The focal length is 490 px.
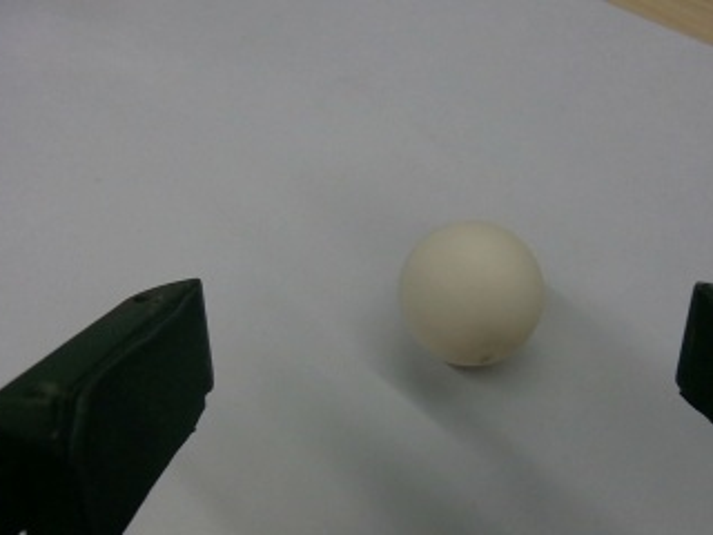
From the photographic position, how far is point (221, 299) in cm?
15.6

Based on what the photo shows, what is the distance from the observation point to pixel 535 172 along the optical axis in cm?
17.8

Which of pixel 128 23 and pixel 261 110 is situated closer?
pixel 261 110

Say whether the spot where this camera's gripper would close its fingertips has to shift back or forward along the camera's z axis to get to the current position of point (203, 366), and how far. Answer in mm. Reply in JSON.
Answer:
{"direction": "back", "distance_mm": 23}

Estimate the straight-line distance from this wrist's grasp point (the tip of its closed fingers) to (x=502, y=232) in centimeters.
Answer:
2.7

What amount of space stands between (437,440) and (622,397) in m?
0.06

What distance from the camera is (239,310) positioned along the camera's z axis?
0.505ft

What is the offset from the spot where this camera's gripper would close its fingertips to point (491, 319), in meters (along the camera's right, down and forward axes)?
(0.014, 0.007, 0.007)

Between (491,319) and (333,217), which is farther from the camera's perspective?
(333,217)

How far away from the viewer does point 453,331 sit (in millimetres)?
122

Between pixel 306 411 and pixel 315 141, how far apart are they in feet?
0.34

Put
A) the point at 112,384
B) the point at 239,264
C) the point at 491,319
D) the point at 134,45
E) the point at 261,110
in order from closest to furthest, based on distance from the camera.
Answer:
the point at 112,384 → the point at 491,319 → the point at 239,264 → the point at 261,110 → the point at 134,45

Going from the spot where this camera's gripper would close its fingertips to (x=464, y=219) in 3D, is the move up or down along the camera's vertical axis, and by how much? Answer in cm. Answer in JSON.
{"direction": "up", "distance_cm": 2.3}

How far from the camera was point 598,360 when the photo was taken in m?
0.14

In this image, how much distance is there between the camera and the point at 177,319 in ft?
0.26

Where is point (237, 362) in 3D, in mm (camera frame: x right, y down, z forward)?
(-34, 28, 145)

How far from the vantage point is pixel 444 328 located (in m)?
0.12

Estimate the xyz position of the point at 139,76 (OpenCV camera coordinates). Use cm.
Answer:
(-9.2, -8.1, 21.5)

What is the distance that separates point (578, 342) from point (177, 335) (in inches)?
4.53

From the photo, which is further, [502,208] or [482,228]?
[502,208]

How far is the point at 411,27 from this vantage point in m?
0.23

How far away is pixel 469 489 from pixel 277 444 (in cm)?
5.2

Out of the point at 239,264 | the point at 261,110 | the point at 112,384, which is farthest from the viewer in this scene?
the point at 261,110

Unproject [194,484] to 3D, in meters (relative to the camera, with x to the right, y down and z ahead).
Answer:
(-0.041, 0.056, 0.128)

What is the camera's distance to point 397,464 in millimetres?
127

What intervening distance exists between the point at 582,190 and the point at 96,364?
0.537 feet

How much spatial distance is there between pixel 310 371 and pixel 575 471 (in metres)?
0.08
